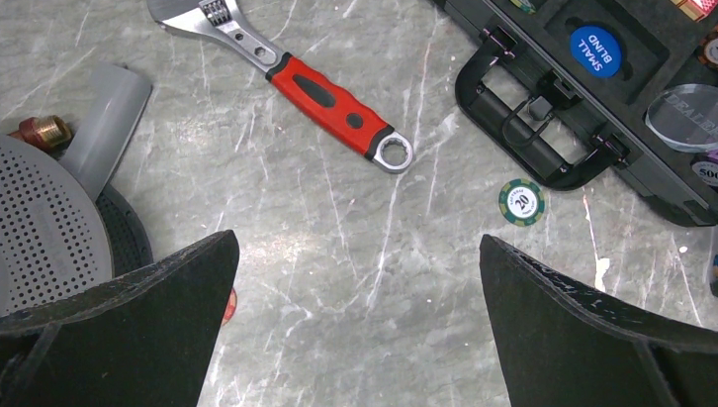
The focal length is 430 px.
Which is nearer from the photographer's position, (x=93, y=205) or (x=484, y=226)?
(x=93, y=205)

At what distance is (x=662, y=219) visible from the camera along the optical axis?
366 millimetres

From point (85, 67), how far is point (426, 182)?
0.945 ft

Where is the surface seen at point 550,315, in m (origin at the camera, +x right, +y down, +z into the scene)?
(0.040, 0.023, 0.088)

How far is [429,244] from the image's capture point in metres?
0.344

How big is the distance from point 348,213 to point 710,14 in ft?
1.134

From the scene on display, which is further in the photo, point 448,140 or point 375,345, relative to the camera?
point 448,140

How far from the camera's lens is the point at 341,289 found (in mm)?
332

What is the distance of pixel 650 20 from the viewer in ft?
1.095

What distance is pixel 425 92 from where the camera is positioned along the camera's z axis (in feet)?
1.195

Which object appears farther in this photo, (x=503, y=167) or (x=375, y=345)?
(x=503, y=167)

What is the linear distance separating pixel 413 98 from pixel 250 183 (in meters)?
0.153

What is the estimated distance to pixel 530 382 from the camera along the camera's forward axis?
10.0 cm

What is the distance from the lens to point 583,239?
35.7 cm

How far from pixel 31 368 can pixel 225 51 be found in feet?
1.091

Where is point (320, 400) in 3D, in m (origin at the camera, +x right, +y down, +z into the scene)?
(-0.028, 0.145, 0.319)

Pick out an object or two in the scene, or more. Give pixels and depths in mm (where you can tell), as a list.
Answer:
- counter [351, 201]: 343 mm
- blue disc [595, 50]: 344 mm
- green chip [522, 201]: 354 mm
- wrench [292, 82]: 340 mm
- clear disc [704, 117]

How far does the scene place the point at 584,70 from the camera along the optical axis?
0.320m
